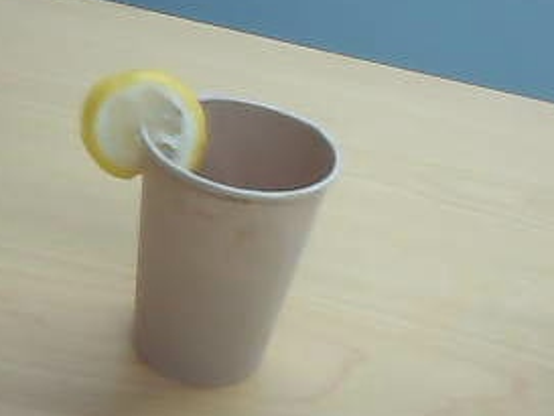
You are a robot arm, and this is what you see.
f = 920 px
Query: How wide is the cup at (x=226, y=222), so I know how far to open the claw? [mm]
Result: 59 mm wide.
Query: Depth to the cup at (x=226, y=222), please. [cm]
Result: Around 31.0 cm.
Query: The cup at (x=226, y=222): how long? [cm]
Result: Maybe 11.0 cm.
